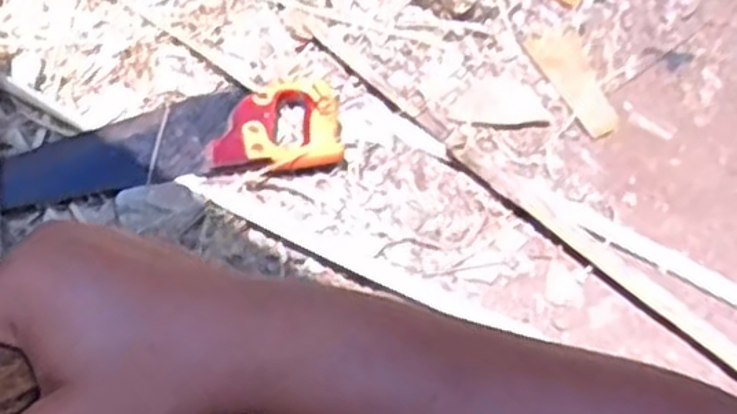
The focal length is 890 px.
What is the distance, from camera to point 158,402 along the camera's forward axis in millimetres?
303

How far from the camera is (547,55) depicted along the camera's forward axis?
114.1cm

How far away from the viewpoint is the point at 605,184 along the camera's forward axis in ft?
3.419

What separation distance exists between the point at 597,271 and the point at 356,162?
281 mm

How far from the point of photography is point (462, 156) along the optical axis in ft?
3.350

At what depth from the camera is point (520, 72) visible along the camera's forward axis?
1117 millimetres

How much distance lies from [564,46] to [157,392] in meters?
0.956

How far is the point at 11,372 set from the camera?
0.298 m

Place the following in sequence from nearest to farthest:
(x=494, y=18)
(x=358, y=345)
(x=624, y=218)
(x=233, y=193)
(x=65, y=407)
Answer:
(x=65, y=407)
(x=358, y=345)
(x=233, y=193)
(x=624, y=218)
(x=494, y=18)

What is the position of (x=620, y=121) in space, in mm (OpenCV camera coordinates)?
(303, -103, 1105)

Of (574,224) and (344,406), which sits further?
(574,224)

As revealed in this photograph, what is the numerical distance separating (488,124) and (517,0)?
7.61 inches

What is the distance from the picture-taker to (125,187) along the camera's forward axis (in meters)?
0.904

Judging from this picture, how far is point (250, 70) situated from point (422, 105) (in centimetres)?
20.4

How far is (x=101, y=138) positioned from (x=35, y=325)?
678mm

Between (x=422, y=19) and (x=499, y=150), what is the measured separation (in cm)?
19.8

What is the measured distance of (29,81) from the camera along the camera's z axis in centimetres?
98.1

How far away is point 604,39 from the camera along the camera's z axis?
3.886 ft

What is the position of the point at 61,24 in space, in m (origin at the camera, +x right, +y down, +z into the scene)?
(-0.364, -0.217, 1.029)

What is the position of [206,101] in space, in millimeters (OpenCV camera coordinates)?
(-181, -119, 988)

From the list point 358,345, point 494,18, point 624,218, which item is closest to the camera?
point 358,345

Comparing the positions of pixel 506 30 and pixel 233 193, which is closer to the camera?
pixel 233 193

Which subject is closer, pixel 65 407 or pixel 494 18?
pixel 65 407
